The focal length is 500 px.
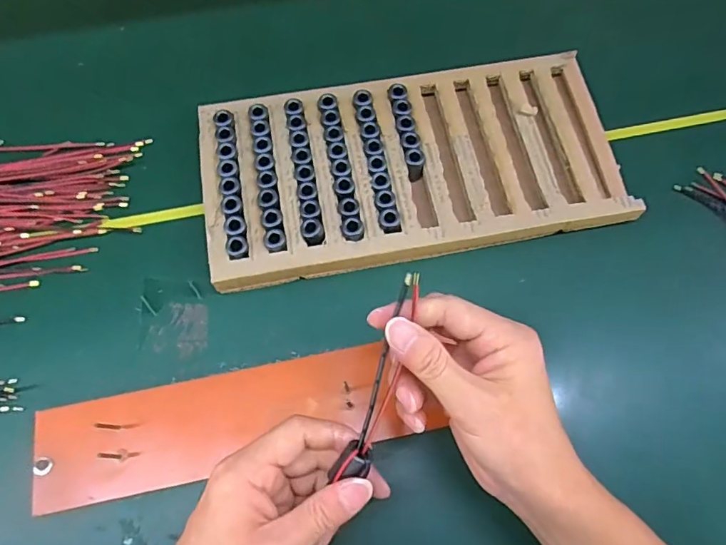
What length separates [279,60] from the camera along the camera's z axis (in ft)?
2.025

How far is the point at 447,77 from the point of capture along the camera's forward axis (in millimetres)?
469

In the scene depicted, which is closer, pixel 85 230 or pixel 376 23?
pixel 85 230

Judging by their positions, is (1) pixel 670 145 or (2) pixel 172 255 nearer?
(2) pixel 172 255

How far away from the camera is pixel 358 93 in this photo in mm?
450

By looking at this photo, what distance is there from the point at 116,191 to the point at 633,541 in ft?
1.521

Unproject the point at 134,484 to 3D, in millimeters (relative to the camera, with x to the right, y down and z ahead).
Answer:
(-161, 149, 353)

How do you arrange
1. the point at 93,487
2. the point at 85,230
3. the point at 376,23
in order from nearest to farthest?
the point at 93,487
the point at 85,230
the point at 376,23

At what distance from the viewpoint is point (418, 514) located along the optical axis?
0.355 metres

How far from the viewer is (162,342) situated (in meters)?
0.400

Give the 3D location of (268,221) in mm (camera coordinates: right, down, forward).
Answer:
(-76, -41, 403)

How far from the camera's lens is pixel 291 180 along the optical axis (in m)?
0.418

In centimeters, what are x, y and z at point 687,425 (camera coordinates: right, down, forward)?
(24.7, 11.6, 38.0)

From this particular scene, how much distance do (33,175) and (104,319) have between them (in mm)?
156

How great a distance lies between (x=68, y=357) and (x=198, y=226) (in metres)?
0.145

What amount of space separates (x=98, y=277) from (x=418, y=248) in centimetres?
26.9

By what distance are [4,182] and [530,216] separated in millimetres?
460

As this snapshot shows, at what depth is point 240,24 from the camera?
0.595 meters

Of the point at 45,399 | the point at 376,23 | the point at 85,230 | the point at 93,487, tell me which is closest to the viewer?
the point at 93,487

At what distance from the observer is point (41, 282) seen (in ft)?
1.363

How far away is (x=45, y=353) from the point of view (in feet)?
1.305

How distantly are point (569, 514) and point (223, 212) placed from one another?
32.0 cm
